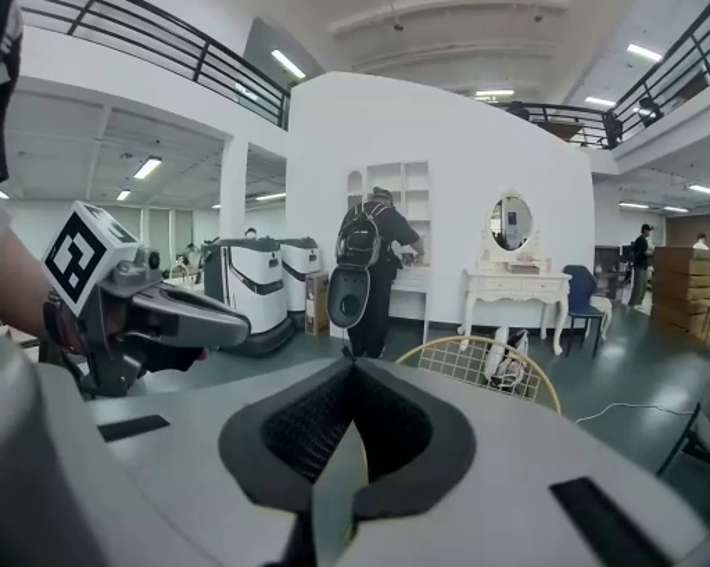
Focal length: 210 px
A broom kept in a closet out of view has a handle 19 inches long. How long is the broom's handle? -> 19 inches
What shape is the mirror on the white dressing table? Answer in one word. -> Oval
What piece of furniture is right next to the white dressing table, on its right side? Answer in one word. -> Chair
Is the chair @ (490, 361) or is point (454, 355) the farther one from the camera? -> point (454, 355)
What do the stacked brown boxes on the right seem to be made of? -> They seem to be made of cardboard.
